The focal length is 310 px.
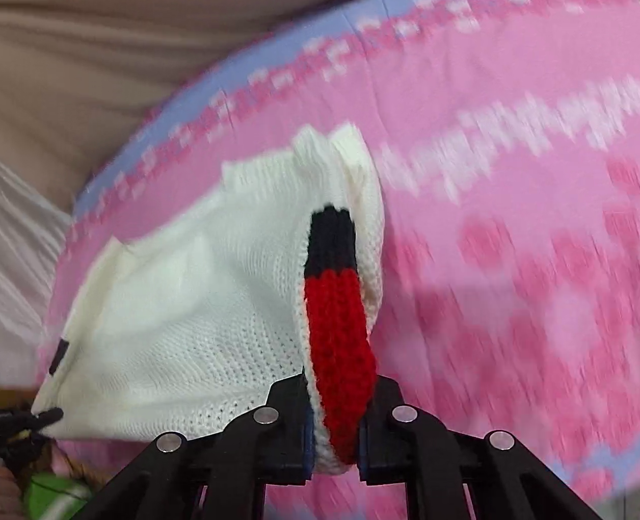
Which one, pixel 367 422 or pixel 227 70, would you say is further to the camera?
pixel 227 70

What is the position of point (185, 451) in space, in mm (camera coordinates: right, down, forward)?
(-34, 46, 62)

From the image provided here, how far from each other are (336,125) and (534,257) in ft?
0.762

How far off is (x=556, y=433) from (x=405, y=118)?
0.931 feet

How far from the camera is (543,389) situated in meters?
0.140

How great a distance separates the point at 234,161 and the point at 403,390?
322 millimetres

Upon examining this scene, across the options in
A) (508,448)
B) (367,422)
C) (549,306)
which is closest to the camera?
(508,448)

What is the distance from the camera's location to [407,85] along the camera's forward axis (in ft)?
0.950

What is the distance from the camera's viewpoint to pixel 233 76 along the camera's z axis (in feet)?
1.674

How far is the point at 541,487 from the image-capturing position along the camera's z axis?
4.2 centimetres

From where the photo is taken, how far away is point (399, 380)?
185 mm

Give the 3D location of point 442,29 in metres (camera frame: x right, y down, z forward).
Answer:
(0.154, -0.306, 0.310)

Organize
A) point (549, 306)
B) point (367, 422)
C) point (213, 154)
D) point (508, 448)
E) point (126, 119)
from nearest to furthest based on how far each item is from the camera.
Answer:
point (508, 448), point (367, 422), point (549, 306), point (213, 154), point (126, 119)

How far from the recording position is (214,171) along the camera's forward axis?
0.384 m

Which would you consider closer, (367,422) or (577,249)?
(367,422)

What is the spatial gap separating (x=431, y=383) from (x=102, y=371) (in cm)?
32.6

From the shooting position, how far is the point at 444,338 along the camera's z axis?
18.3 cm

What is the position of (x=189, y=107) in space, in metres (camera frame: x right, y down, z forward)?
(-0.268, -0.311, 0.549)

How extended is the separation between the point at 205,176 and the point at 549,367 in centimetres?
41.9

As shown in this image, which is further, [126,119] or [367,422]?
[126,119]

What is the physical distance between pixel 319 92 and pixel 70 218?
86.4 cm

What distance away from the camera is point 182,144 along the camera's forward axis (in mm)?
479

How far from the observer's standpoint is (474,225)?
202mm
